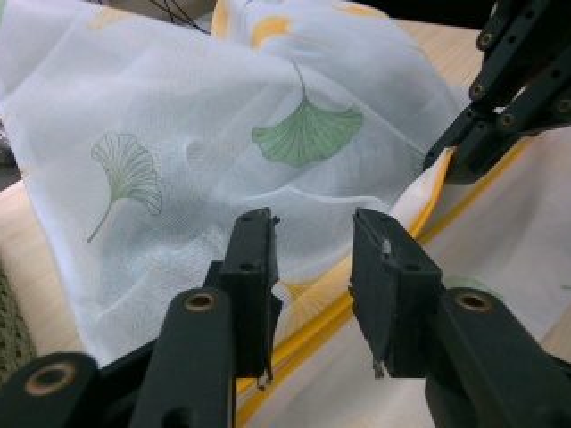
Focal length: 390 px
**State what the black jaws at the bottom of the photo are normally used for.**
Gripping and holding objects

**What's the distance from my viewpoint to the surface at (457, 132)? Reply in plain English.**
Along the camera's viewing axis, the surface at (457, 132) is 19.0 centimetres out.

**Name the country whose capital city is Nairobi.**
Kenya

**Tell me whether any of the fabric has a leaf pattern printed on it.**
Yes, the white fabric is printed with fan-shaped leaves.

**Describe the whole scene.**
A piece of thin white fabric with green and yellow fan-shaped leaves and yellow edging is spread over a light wooden surface. Black gripper jaws reach in from the bottom, and another black mechanical gripper at the right is holding the fabric's edge.

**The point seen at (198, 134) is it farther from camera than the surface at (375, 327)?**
yes

